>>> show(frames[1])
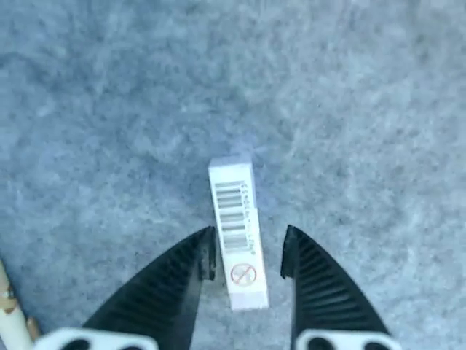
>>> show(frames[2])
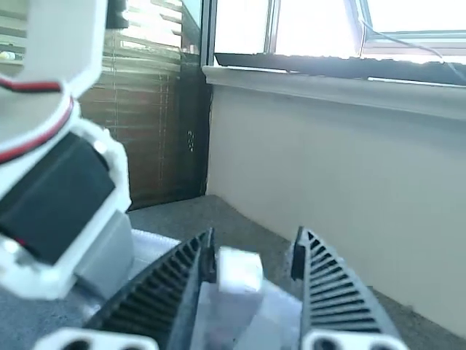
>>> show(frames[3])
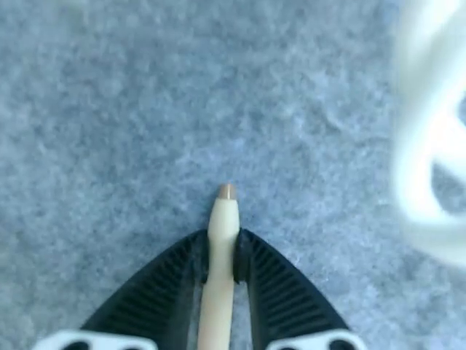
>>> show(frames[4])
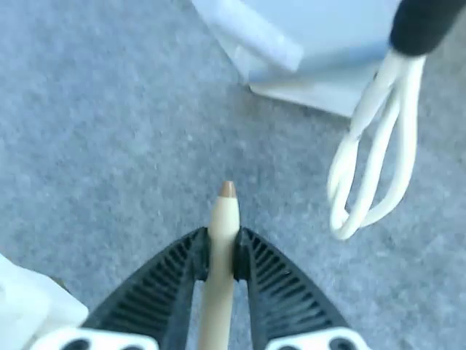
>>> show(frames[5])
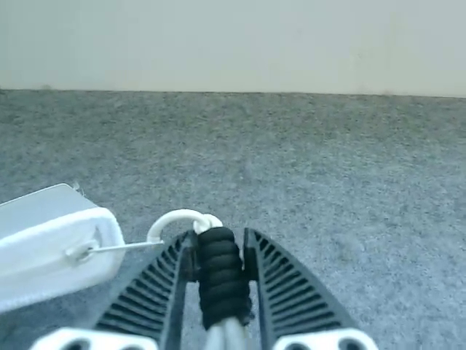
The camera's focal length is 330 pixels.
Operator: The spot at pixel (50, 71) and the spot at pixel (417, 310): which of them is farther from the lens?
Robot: Ranking the spot at pixel (50, 71) and the spot at pixel (417, 310) by depth, the farther comes out as the spot at pixel (50, 71).
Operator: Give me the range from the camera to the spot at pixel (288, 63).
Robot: The spot at pixel (288, 63) sits 47.4 cm from the camera.
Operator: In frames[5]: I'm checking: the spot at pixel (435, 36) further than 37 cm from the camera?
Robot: yes
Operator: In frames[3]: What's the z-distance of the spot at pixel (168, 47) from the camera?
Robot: The distance between the camera and the spot at pixel (168, 47) comes out to 12.7 cm.
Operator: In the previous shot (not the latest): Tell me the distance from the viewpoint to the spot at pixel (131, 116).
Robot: The distance from the camera to the spot at pixel (131, 116) is 28.4 cm.
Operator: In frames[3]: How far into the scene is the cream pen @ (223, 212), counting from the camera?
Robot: The picture puts the cream pen @ (223, 212) at a depth of 12.4 cm.
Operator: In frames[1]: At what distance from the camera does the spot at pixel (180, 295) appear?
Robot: Judging by eye, the spot at pixel (180, 295) is 9.3 cm from the camera.
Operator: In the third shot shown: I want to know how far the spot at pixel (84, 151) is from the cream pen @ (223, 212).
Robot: Straight-line distance, the spot at pixel (84, 151) to the cream pen @ (223, 212): 6.0 cm.
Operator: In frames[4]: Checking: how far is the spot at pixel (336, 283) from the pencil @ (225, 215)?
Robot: A straight line from the spot at pixel (336, 283) to the pencil @ (225, 215) would be 12.3 cm long.
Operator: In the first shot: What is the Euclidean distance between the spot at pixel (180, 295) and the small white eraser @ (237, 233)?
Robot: A straight line from the spot at pixel (180, 295) to the small white eraser @ (237, 233) would be 3.7 cm long.
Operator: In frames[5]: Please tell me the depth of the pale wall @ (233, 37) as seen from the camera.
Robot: The pale wall @ (233, 37) lies at roughly 43.5 cm from the camera.
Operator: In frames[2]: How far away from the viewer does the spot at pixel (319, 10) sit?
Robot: Seen from the camera, the spot at pixel (319, 10) lies at a depth of 66.5 cm.
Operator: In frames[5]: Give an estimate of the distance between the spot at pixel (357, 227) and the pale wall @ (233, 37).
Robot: In the real scene, the spot at pixel (357, 227) and the pale wall @ (233, 37) are separated by 29.1 cm, point to point.
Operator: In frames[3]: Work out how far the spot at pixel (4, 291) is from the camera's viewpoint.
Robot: The estimated depth of the spot at pixel (4, 291) from the camera is 13.2 cm.
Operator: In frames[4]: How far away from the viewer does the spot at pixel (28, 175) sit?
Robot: From where the picture was taken, the spot at pixel (28, 175) is about 26.5 cm away.
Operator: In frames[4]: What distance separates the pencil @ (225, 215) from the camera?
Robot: Looking through the camera, the pencil @ (225, 215) is about 12.9 cm away.
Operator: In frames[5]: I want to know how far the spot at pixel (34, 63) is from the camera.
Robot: The camera sees the spot at pixel (34, 63) at a depth of 41.1 cm.
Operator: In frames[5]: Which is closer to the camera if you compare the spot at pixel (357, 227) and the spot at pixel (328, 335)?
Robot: Between the spot at pixel (357, 227) and the spot at pixel (328, 335), the one that comes first in depth is the spot at pixel (328, 335).
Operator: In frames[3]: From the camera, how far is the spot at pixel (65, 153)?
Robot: The depth at the spot at pixel (65, 153) is 13.0 cm.
